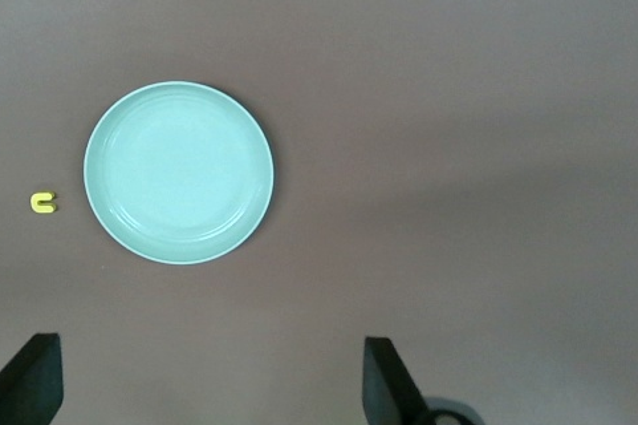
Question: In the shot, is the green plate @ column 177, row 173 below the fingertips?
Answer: No.

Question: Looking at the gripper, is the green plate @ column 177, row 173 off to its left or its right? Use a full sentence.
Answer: The side of the gripper that the green plate is on is the left.

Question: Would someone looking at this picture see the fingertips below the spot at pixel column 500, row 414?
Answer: No.

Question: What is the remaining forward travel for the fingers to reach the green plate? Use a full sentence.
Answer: The along-axis distance from the fingertips to the green plate works out to 39.9 centimeters.

